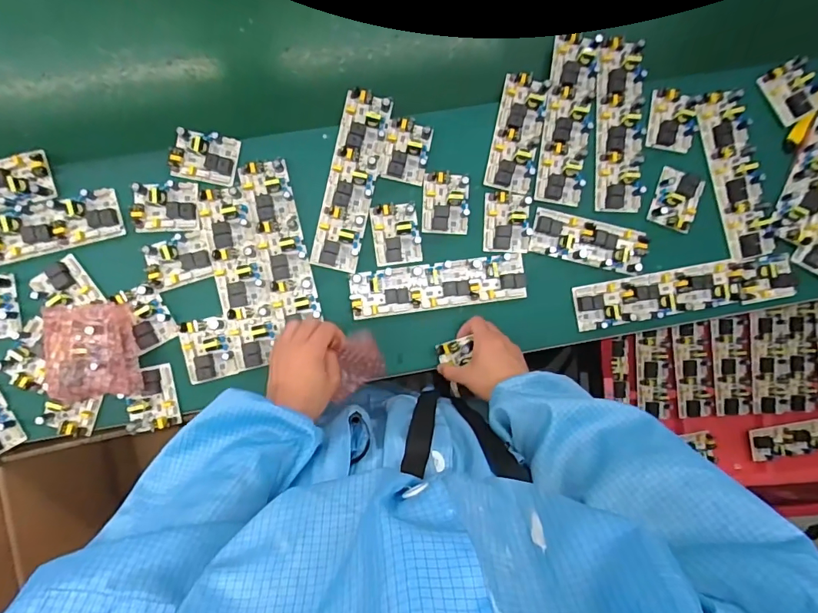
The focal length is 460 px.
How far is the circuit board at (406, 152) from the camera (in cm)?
62.3
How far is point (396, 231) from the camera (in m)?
0.616
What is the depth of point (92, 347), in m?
0.533
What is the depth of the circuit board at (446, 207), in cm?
63.0
